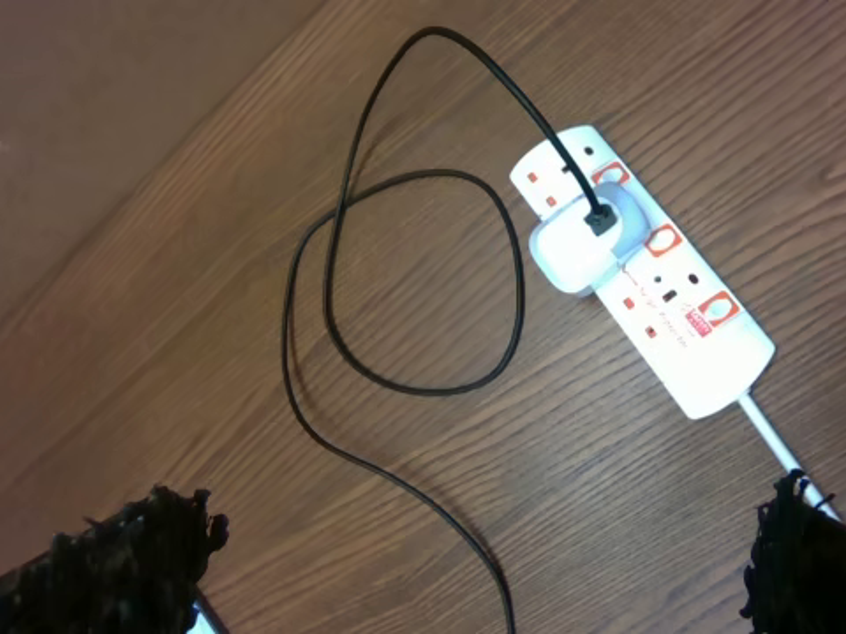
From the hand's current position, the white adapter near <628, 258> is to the right.
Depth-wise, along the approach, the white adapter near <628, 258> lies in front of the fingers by twenty-six centimetres.
